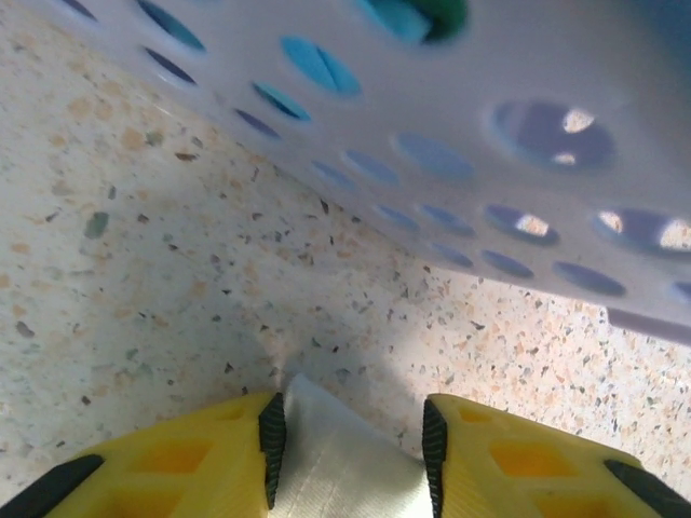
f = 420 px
**What's the camera's distance to point x=206, y=329? Report lengths in centimeters. Round it. Spell it out.**
nine centimetres

**Out of point x=56, y=251 and point x=463, y=380, which one is the farther away?**
point x=463, y=380

**Camera-wise, point x=686, y=373 or point x=219, y=319, which is closer?**
point x=219, y=319

**From where this photo was taken, how far away is point x=102, y=272? Report lengths in centimeters. Round it. Spell it out.**
eight centimetres

**Estimate the distance between the camera and point x=92, y=219. Report lengths in centimeters. Round it. Spell it out.**
eight centimetres

